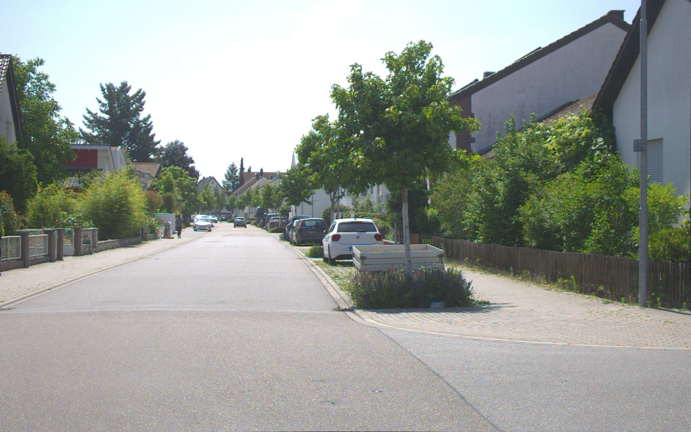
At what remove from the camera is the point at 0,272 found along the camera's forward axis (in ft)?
98.4

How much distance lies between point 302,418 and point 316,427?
2.15ft

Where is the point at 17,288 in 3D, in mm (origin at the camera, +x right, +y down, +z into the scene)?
(-7102, 1665, 26905)

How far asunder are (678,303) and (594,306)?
2.11 m

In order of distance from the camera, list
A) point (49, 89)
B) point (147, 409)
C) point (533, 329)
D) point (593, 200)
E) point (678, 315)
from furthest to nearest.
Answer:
point (49, 89), point (593, 200), point (678, 315), point (533, 329), point (147, 409)

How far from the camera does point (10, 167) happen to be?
149ft

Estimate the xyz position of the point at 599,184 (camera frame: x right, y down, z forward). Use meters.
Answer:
(5.53, -0.59, 26.61)

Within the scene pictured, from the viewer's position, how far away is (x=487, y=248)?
111ft

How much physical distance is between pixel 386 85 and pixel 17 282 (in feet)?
39.5

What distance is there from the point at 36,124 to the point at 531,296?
4395 cm

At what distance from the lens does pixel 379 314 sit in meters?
20.7

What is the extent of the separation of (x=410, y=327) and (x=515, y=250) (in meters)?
15.3

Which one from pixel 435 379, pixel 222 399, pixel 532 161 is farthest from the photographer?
pixel 532 161

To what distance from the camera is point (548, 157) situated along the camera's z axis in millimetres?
32279

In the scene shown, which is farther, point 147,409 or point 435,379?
point 435,379

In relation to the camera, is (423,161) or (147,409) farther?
(423,161)

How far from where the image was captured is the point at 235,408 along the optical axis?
9.76 m

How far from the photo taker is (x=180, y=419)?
9.22 m

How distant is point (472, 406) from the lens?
993 centimetres

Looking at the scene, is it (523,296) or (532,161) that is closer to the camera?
(523,296)

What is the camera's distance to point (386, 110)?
2172 cm

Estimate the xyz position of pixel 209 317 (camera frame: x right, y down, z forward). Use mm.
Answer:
(-2120, 1665, 19569)

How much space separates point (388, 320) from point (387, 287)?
1.62 meters
